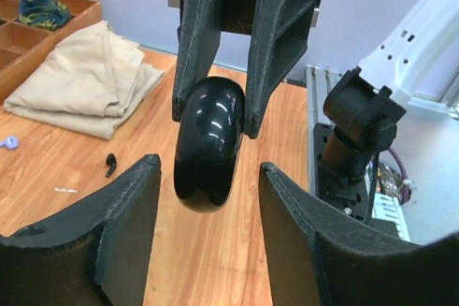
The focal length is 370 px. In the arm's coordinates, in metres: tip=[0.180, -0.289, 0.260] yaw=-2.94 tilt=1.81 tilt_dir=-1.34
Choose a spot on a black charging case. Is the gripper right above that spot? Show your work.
Black charging case: pixel (208, 138)
Spot straight below the gripper: (206, 165)
Error right in the picture ≈ -0.003 m
Error up in the picture ≈ -0.023 m (as if seen from straight overhead; perspective puts the point's pixel above the landing spot)
Picture right, in the arm's axes = (cos(yaw), sin(yaw)) = (cos(-2.94), sin(-2.94)) = (-0.980, -0.200)
Picture up, in the arm's axes = (-sin(yaw), cos(yaw)) = (0.200, -0.980)
Move = error right × picture right + error up × picture up = -0.003 × (-0.980, -0.200) + (-0.023) × (0.200, -0.980) = (-0.002, 0.023) m
Goal = tip + move = (0.180, -0.289) + (-0.002, 0.023) = (0.178, -0.266) m
Length of the move = √((-0.002)² + 0.023²) = 0.023 m
Lined up (within 0.02 m)? 0.023 ≥ 0.02, so no
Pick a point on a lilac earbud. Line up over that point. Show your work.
Lilac earbud: pixel (5, 142)
Spot straight below the gripper: (206, 165)
Error right in the picture ≈ -0.241 m
Error up in the picture ≈ 0.246 m
Picture right, in the arm's axes = (cos(yaw), sin(yaw)) = (cos(-2.94), sin(-2.94)) = (-0.980, -0.200)
Picture up, in the arm's axes = (-sin(yaw), cos(yaw)) = (0.200, -0.980)
Move = error right × picture right + error up × picture up = -0.241 × (-0.980, -0.200) + 0.246 × (0.200, -0.980) = (0.285, -0.193) m
Goal = tip + move = (0.180, -0.289) + (0.285, -0.193) = (0.465, -0.482) m
Length of the move = √(0.285² + (-0.193)²) = 0.344 m
Lined up before moving (within 0.02 m)? 0.344 ≥ 0.02, so no
